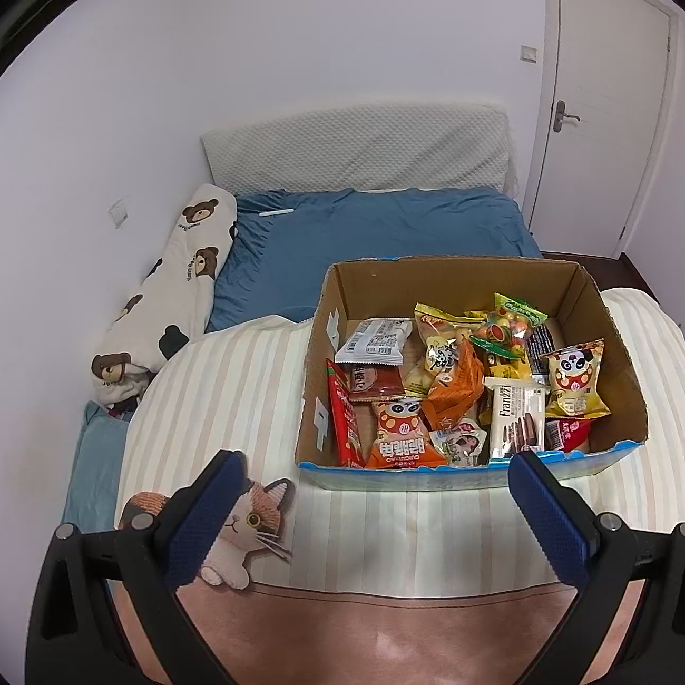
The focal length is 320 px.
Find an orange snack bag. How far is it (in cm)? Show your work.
Pixel: (458, 386)
Opposite edges: (433, 429), (476, 355)
Size in the image = √((476 − 433)² + (429 − 355)²) = 86 px
Actual size ≈ 9.2 cm
Distance from the camera = focal length × actual size ÷ size in the image = 320 × 9.2 ÷ 86 = 34.2 cm
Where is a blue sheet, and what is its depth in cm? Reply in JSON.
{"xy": [280, 260], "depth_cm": 113.2}
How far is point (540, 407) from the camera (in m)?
0.316
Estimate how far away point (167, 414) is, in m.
0.399
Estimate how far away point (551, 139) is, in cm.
121.3
